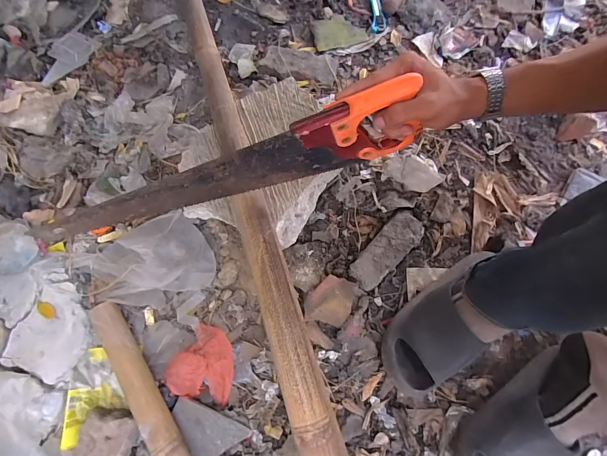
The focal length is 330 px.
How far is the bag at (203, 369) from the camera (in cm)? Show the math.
Opposite edges: (199, 323), (199, 394)
Actual span ~ 12.0 cm
Apparent span = 394 - 323 = 71 px
Distance = focal length * actual span / apparent span = 330 * 12.0 / 71 = 55.8 cm
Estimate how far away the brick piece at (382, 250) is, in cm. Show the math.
Opposite edges: (417, 219), (355, 281)
Actual span ~ 15.5 cm
Apparent span = sqrt((417 - 355)**2 + (281 - 219)**2) = 88 px
Distance = focal length * actual span / apparent span = 330 * 15.5 / 88 = 58.1 cm
